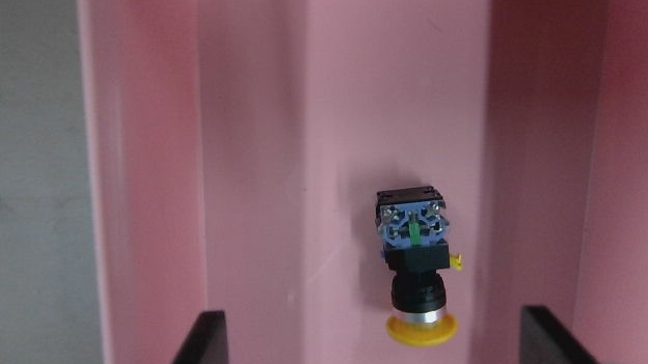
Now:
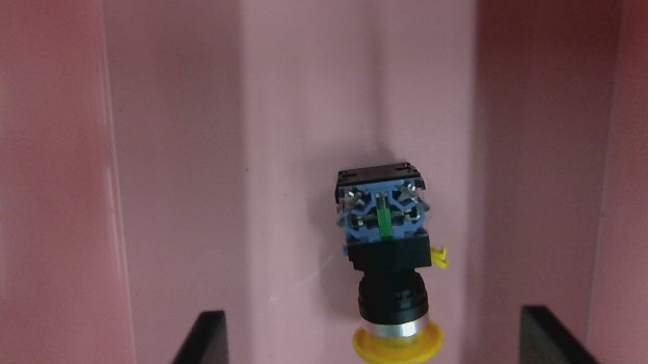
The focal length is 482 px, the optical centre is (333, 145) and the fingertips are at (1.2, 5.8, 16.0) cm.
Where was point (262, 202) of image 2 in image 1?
[316, 215]
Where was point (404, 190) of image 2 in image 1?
[430, 209]
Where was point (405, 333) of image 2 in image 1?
[428, 320]
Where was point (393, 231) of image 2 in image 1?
[421, 241]
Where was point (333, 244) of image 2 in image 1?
[371, 248]
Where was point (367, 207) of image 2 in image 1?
[401, 222]
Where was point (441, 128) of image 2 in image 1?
[459, 159]
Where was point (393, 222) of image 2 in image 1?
[420, 233]
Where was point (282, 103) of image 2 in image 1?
[335, 138]
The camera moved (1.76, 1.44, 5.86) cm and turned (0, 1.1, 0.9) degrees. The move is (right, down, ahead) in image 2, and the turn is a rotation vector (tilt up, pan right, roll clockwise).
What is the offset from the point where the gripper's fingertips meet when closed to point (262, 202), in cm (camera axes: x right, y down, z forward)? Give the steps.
Same point in image 1: (316, 215)
Lens distortion: small
Without the rotation = (316, 215) rotated by (0, -1.1, -0.9) degrees = (308, 215)
Parallax in x = 308 - 262 = 46 px
Pixels from centre = 308 - 333 = -25 px
Depth = (focal length · move right - pixels from centre · move ahead) / parallax = (482 · 1.76 - (-25) · 5.86) / 46 = (848.32 - (-146.5)) / 46 = 994.82 / 46 = 21.6 cm
Right of the camera = (x - centre x) · depth / focal length = (262 - 333) · 21.6 / 482 = -3.2 cm
Down from the camera = (y - centre y) · depth / focal length = (202 - 145) · 21.6 / 482 = 2.6 cm
From the fingertips = (right, down, depth) - fingertips = (-3.2, 2.6, 21.6) - (1.2, 5.8, 16.0) = (-4.4, -3.2, 5.6) cm
Between the fingers? no
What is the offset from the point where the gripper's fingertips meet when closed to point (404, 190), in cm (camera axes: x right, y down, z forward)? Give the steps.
Same point in image 1: (430, 209)
Lens distortion: small
Without the rotation = (430, 209) rotated by (0, -1.1, -0.9) degrees = (421, 207)
Parallax in x = 421 - 404 = 17 px
Pixels from centre = 421 - 333 = 88 px
Depth = (focal length · move right - pixels from centre · move ahead) / parallax = (482 · 1.76 - 88 · 5.86) / 17 = (848.32 - 515.68) / 17 = 332.64 / 17 = 19.6 cm
Right of the camera = (x - centre x) · depth / focal length = (404 - 333) · 19.6 / 482 = 2.9 cm
Down from the camera = (y - centre y) · depth / focal length = (190 - 145) · 19.6 / 482 = 1.8 cm
From the fingertips = (right, down, depth) - fingertips = (2.9, 1.8, 19.6) - (1.2, 5.8, 16.0) = (1.7, -4.0, 3.6) cm
Between the fingers? no
